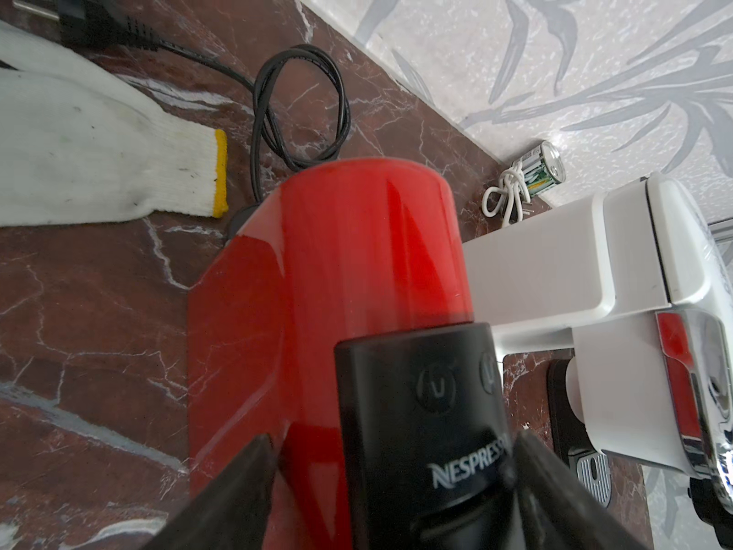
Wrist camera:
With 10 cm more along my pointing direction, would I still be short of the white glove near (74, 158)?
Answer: yes
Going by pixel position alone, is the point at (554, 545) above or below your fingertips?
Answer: below
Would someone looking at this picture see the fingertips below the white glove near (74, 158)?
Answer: yes
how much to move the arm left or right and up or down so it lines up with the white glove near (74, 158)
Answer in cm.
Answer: 20.4 cm to the left; 6.1 cm up
